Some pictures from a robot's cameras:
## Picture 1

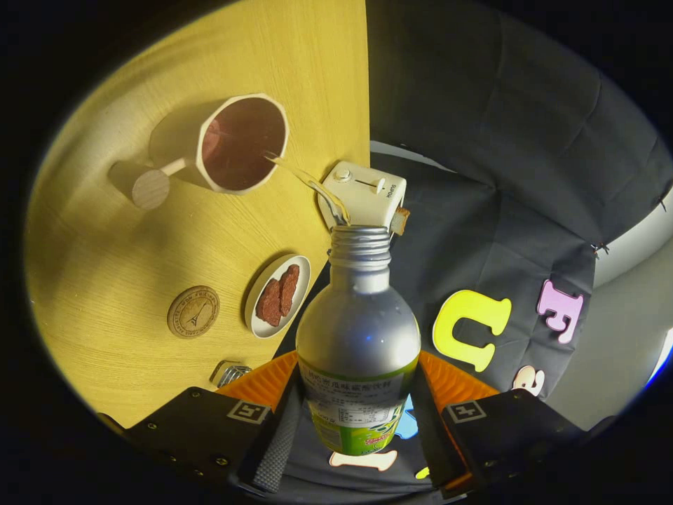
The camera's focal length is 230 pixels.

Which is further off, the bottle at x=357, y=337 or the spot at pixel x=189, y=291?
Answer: the spot at pixel x=189, y=291
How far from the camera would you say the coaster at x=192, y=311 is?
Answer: 23.1 centimetres
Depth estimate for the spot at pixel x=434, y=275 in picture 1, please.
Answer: 74.7 centimetres
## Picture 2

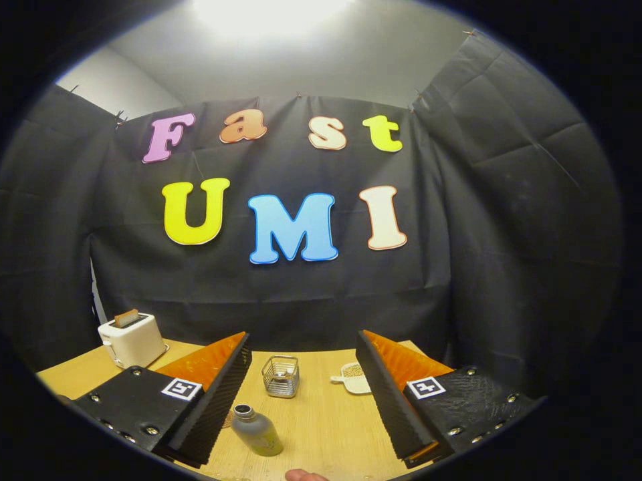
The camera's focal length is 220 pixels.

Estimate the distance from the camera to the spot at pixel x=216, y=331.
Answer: 71.4 centimetres
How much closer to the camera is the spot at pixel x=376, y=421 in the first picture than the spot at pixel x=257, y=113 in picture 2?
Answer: 69.5 centimetres
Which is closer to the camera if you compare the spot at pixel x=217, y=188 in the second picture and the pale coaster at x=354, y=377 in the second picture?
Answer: the pale coaster at x=354, y=377 in the second picture
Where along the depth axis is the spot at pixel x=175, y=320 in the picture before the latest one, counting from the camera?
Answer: 20.6 centimetres
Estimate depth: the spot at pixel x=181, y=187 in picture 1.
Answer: 16.8 centimetres
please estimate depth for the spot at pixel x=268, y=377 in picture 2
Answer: 37.6 centimetres
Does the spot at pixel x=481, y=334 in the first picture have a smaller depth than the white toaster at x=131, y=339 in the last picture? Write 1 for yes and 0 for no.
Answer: 0
